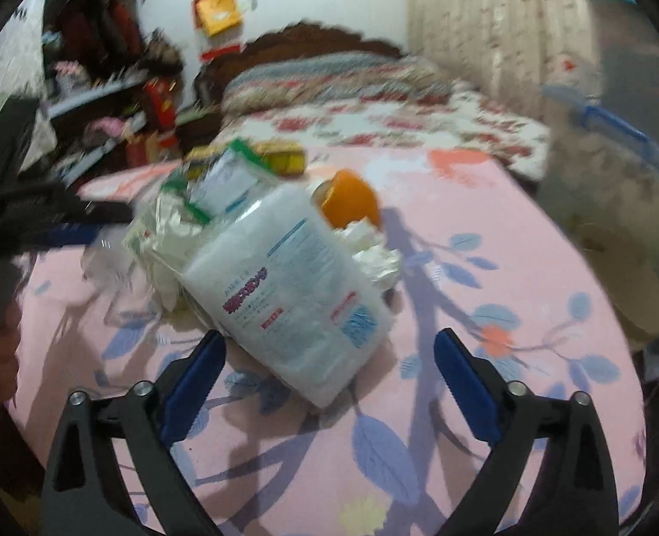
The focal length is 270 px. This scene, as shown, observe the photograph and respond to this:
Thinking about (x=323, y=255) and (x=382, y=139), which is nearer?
(x=323, y=255)

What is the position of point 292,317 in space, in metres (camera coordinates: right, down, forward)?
(-0.015, 0.020, 0.106)

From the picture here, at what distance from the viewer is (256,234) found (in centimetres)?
9.9

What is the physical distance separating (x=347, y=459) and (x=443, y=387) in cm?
6.6

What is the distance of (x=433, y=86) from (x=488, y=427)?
61.51 inches

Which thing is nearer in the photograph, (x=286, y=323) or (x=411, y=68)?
(x=286, y=323)

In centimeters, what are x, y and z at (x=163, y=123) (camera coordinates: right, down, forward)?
(-128.6, -110.8, 154.7)

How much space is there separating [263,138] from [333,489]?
884 mm

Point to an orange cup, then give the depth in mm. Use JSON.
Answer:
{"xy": [352, 200], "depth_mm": 220}

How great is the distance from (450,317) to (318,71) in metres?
1.976

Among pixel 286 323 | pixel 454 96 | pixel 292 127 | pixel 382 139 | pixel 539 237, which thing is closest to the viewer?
pixel 286 323

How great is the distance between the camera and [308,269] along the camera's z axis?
0.355 feet

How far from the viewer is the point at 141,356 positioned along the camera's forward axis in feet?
0.517

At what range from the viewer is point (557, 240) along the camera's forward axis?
0.673 ft

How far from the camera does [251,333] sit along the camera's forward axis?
0.099 metres

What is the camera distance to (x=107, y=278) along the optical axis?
0.731ft

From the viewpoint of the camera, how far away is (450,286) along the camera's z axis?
18.5 cm

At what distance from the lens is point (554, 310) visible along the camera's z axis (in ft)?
0.501

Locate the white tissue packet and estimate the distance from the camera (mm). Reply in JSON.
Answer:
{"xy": [295, 296], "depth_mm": 106}
